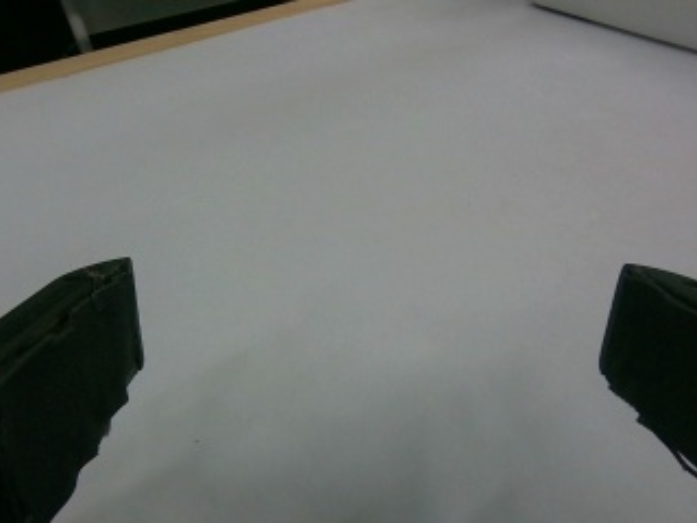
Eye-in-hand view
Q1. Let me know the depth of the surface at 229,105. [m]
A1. around 0.309 metres

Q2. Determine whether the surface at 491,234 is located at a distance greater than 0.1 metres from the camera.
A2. yes

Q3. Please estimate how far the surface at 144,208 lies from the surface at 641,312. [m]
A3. around 0.216 metres

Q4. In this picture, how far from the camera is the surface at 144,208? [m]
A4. around 0.232 metres

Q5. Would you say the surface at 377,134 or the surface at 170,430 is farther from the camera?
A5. the surface at 377,134

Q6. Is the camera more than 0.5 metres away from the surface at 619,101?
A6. no

